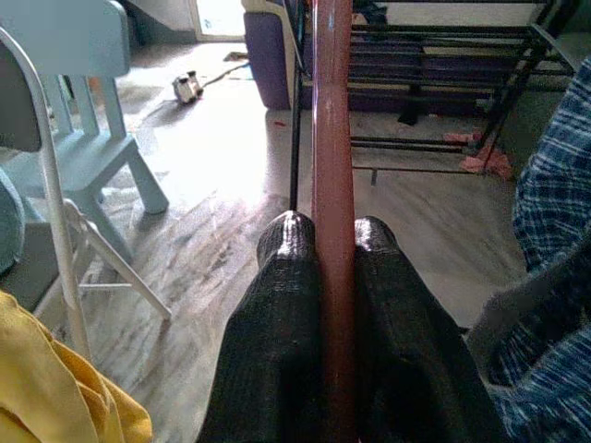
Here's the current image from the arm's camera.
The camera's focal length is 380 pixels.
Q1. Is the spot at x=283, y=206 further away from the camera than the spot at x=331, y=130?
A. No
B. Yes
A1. B.

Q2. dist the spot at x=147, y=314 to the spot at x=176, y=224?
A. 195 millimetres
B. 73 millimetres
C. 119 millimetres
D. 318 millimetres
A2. D.

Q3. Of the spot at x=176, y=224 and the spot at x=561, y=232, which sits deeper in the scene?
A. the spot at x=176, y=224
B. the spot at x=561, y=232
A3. A.

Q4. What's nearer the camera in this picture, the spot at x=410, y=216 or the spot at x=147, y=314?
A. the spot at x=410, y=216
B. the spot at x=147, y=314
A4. B.

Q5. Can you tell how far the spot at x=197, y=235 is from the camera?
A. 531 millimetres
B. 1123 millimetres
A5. B.

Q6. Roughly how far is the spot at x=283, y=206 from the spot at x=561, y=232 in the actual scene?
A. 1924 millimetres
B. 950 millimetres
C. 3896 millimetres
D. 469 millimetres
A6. B.

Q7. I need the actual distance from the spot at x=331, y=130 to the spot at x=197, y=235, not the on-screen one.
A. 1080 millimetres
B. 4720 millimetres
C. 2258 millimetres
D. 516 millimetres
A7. A.

